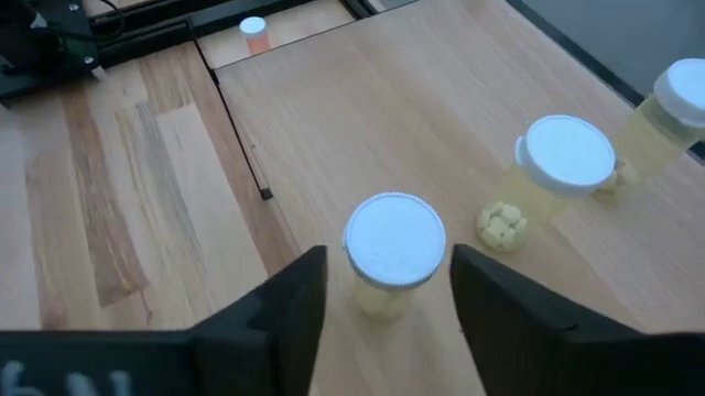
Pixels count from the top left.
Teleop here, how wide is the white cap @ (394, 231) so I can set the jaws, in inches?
1.0 inches

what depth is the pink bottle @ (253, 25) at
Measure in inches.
14.3 inches

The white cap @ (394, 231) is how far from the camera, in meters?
0.093 meters

